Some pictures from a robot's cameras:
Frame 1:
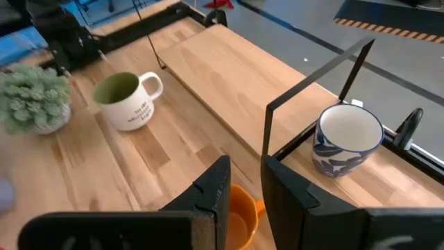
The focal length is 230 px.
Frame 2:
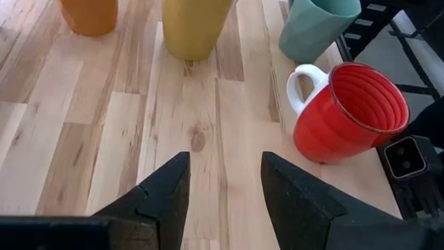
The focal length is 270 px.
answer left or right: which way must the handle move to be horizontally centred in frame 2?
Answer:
left
